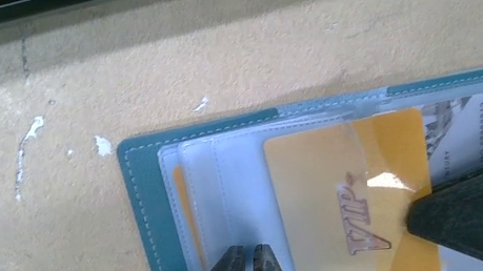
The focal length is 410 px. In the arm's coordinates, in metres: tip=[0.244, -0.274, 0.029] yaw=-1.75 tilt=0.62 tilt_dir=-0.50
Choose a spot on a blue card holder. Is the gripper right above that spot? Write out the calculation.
Blue card holder: at (145, 203)
Spot straight below the gripper: (241, 238)
Offset right in the picture ≈ -0.036 m
Offset up in the picture ≈ 0.018 m
Picture right, in the arm's axes = (cos(yaw), sin(yaw)) = (cos(-1.75), sin(-1.75)) = (-0.178, -0.984)
Picture up, in the arm's axes = (-sin(yaw), cos(yaw)) = (0.984, -0.178)
Move = offset right × picture right + offset up × picture up = -0.036 × (-0.178, -0.984) + 0.018 × (0.984, -0.178) = (0.024, 0.032) m
Goal = tip + move = (0.244, -0.274) + (0.024, 0.032) = (0.268, -0.242) m
Distance to move = √(0.024² + 0.032²) = 0.040 m
Lined up (within 0.02 m)? 0.040 ≥ 0.02, so no
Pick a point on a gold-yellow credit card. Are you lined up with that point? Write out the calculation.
Gold-yellow credit card: at (350, 208)
Spot straight below the gripper: (241, 238)
Offset right in the picture ≈ 0.037 m
Offset up in the picture ≈ 0.016 m
Picture right, in the arm's axes = (cos(yaw), sin(yaw)) = (cos(-1.75), sin(-1.75)) = (-0.178, -0.984)
Picture up, in the arm's axes = (-sin(yaw), cos(yaw)) = (0.984, -0.178)
Move = offset right × picture right + offset up × picture up = 0.037 × (-0.178, -0.984) + 0.016 × (0.984, -0.178) = (0.009, -0.039) m
Goal = tip + move = (0.244, -0.274) + (0.009, -0.039) = (0.253, -0.313) m
Distance to move = √(0.009² + (-0.039)²) = 0.040 m
Lined up (within 0.02 m)? 0.040 ≥ 0.02, so no
